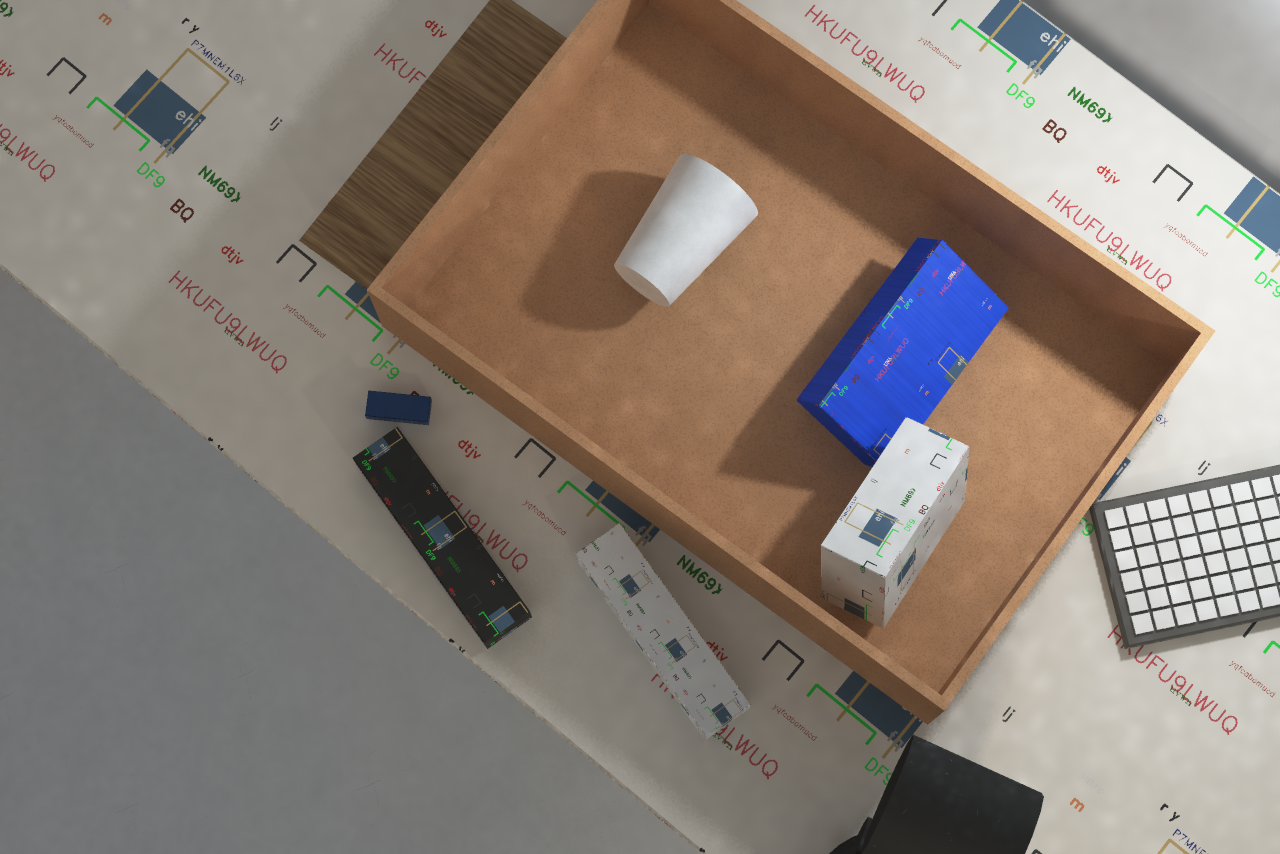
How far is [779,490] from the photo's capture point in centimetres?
209.4

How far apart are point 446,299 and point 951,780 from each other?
68.9 centimetres

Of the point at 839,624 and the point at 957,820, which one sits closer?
the point at 957,820

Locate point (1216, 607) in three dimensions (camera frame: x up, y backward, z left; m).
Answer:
(-0.157, -2.058, -0.502)

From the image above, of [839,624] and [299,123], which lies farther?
[299,123]

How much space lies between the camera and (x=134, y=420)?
3068mm

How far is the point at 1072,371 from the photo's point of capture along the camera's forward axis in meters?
2.116

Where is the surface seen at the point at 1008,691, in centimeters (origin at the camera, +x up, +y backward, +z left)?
(-23.0, -205.7, -32.0)

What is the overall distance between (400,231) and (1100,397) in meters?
0.647

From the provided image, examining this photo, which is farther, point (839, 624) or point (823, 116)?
point (823, 116)

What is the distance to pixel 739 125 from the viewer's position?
2168 millimetres

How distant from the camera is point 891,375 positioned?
2051mm

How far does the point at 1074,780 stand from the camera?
80.31 inches

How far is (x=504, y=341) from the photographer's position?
2.125 m

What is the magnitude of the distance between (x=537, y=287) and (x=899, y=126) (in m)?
0.355

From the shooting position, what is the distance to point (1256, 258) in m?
2.142

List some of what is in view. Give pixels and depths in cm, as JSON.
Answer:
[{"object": "box", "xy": [442, 537], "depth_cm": 204.9}]

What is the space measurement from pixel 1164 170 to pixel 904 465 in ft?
1.325
